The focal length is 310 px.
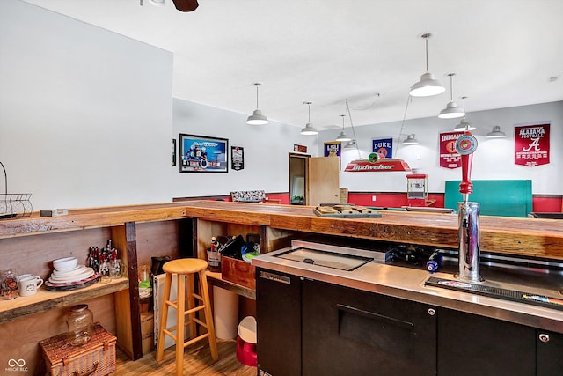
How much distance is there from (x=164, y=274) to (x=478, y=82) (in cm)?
453

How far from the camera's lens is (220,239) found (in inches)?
93.4

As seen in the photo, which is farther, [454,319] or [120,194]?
[120,194]

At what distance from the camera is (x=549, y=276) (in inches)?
47.1

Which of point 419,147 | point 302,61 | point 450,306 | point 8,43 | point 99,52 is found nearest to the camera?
point 450,306

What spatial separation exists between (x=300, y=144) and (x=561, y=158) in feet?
16.4

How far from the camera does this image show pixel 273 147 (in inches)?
265

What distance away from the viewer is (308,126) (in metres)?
5.28

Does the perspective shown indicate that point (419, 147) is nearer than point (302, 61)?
No

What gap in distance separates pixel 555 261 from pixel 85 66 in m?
3.36

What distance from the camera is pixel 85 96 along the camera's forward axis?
2580mm

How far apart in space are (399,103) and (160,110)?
400 cm

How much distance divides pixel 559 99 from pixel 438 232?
6.02 m

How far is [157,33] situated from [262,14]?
1004 millimetres

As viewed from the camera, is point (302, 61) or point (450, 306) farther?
point (302, 61)

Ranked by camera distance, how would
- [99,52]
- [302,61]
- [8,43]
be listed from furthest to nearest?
[302,61] > [99,52] > [8,43]

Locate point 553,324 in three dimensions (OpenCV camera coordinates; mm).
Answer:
(779, 390, 876)

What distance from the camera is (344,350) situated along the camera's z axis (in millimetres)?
1291

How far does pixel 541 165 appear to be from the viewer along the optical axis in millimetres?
5527

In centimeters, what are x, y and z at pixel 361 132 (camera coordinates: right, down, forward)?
(197, -136, 750)

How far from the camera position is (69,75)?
2484mm

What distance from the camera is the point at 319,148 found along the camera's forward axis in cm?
823

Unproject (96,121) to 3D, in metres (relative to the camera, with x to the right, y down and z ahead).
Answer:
(-1.60, -0.58, 2.64)
